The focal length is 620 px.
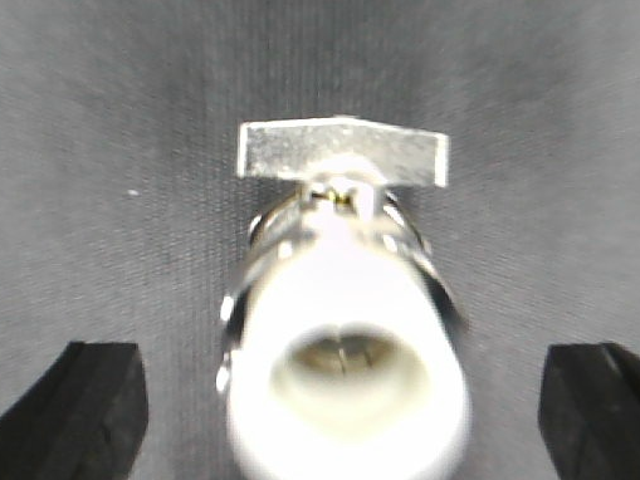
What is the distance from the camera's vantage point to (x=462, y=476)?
23.3 centimetres

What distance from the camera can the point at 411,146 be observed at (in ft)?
0.512

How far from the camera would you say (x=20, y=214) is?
0.200 metres

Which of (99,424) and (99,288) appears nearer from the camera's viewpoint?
(99,424)

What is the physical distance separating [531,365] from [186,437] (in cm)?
12.5

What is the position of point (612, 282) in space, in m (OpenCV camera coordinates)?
(0.102, 0.015, 0.216)

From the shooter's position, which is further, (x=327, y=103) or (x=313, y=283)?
(x=327, y=103)

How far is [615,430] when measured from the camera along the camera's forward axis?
0.292 ft

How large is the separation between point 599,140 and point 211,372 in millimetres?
153

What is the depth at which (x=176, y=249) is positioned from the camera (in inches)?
8.17

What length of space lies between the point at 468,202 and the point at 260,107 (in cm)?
7.6

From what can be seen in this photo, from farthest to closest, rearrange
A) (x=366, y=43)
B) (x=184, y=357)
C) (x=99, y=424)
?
(x=184, y=357), (x=366, y=43), (x=99, y=424)

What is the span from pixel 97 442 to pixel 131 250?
0.121 meters

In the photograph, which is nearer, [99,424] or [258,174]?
[99,424]

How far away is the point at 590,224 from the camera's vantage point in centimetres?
21.0

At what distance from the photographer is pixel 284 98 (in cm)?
19.6

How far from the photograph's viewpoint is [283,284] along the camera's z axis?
0.123 meters

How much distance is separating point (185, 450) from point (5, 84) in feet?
0.444

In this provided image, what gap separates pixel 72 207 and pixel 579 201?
16.7cm

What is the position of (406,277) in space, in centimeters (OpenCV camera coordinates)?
(1.7, 0.7, 12.4)

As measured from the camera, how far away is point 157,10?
0.187m

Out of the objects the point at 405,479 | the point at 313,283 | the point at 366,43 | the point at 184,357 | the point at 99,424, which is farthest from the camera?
the point at 184,357

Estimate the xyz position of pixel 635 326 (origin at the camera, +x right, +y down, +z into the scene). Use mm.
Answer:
(112, 31, 220)
